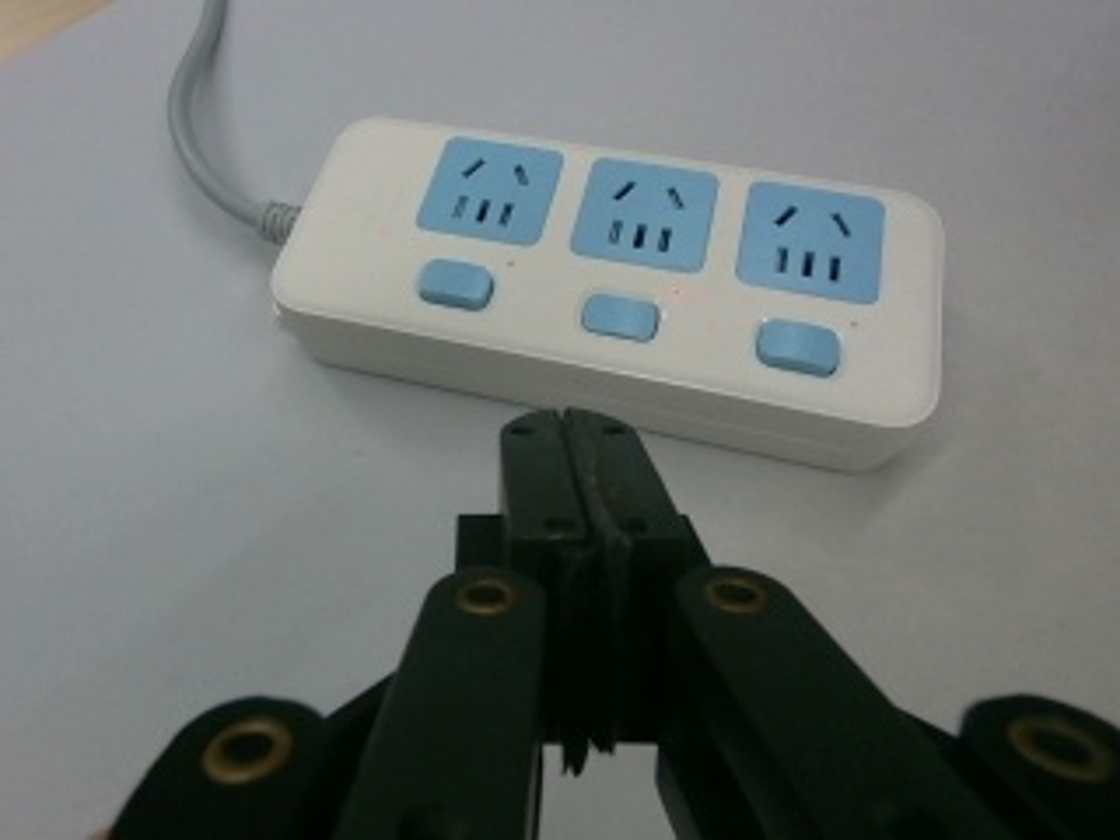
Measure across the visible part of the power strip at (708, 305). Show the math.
Physical size: about 16.4 cm
Opposite edges: (286, 244), (941, 340)
Size in pixels = sqrt((941 - 286)^2 + (340 - 244)^2) = 662 px
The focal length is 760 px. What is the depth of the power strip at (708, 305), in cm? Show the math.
Depth = focal length * physical size / size in pixels = 760 * 16.4 / 662 = 18.8 cm
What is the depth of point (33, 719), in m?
0.179
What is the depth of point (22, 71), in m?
0.288
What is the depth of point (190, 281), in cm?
23.5
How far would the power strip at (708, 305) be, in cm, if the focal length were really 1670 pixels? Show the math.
Depth = focal length * physical size / size in pixels = 1670 * 16.4 / 662 = 41.4 cm
